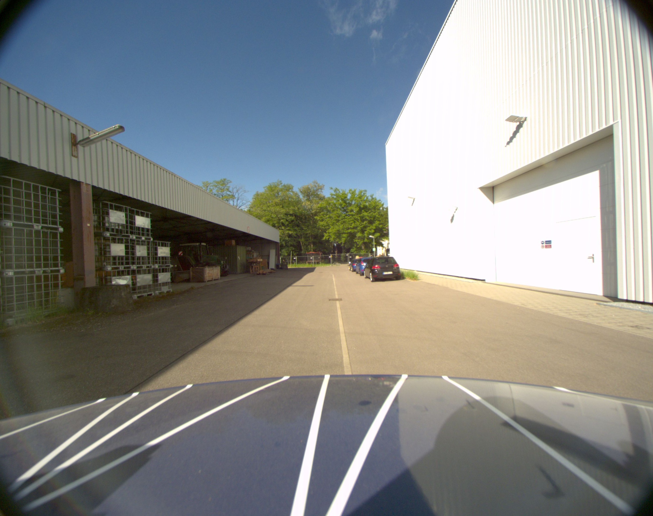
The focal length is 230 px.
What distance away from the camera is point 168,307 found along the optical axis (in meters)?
8.16

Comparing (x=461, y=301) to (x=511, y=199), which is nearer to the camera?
(x=461, y=301)

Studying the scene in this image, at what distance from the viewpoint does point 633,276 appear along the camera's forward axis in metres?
5.23

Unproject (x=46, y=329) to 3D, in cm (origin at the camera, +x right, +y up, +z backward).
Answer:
(-690, -168, -562)

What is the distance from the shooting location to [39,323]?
566 centimetres

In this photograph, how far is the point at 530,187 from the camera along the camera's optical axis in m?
8.59

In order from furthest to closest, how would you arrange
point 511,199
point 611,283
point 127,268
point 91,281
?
point 511,199 → point 127,268 → point 91,281 → point 611,283

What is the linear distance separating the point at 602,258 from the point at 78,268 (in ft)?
49.9

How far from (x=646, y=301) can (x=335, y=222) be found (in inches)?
1496

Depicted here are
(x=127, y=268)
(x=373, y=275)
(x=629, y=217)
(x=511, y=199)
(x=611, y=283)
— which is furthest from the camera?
(x=373, y=275)

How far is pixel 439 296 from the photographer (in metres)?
8.67

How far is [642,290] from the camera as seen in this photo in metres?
5.11

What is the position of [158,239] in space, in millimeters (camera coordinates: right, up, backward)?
(-20628, 2577, -27981)

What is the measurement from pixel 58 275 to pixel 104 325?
3625 millimetres

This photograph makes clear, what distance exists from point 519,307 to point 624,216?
9.86 feet

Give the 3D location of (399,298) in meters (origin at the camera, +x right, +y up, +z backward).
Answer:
(2.76, -1.45, -8.78)

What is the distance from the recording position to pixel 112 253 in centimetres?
781

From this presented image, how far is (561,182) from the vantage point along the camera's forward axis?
7456 mm

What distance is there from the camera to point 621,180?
17.7ft

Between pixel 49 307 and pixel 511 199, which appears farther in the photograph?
pixel 511 199

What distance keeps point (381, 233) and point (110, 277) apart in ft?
135

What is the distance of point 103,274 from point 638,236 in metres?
14.5

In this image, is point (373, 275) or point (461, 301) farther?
point (373, 275)
